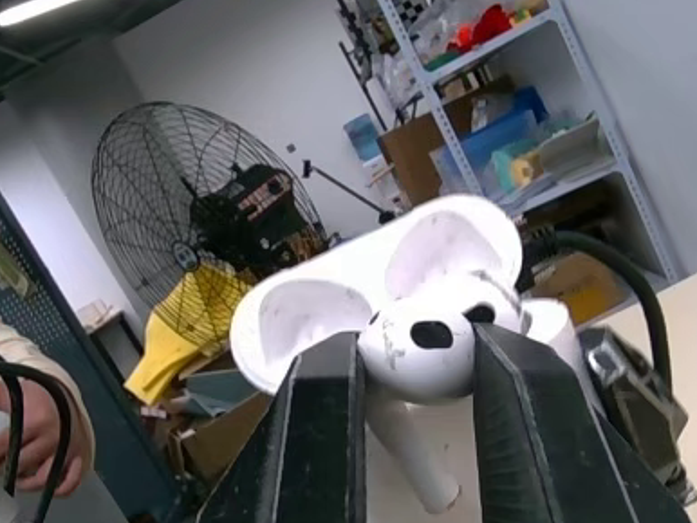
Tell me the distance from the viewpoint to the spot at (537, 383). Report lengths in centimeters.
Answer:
7.6
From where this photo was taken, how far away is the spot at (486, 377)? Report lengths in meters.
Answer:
0.088
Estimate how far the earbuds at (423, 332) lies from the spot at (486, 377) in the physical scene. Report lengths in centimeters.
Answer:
1.2
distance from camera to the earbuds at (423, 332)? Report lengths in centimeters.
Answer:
9.7
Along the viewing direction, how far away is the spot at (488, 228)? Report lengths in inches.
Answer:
4.8
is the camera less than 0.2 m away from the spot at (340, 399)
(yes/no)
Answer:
Yes.
